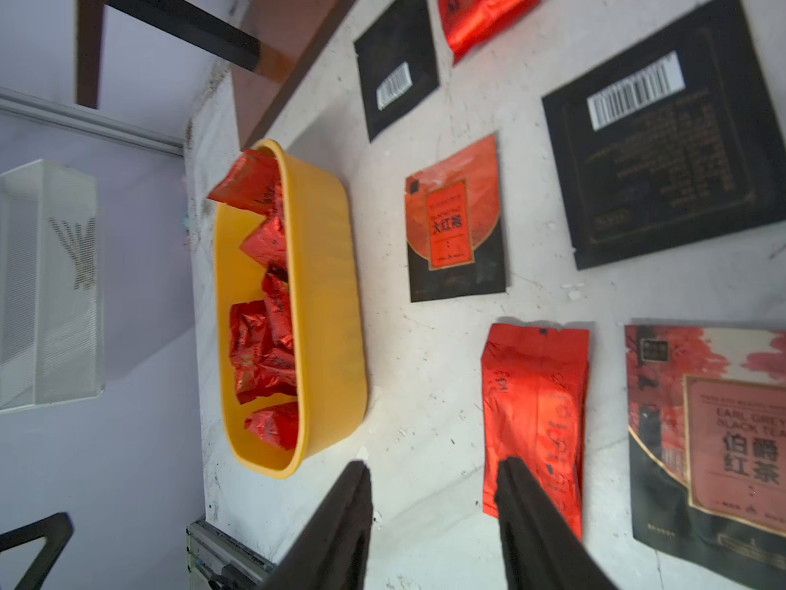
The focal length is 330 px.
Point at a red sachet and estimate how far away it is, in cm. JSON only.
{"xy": [536, 404], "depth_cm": 16.6}
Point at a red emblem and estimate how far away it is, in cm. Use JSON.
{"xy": [756, 434], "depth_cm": 12.1}
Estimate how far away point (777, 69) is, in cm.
12.1
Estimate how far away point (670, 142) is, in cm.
14.0
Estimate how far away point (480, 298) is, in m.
0.21
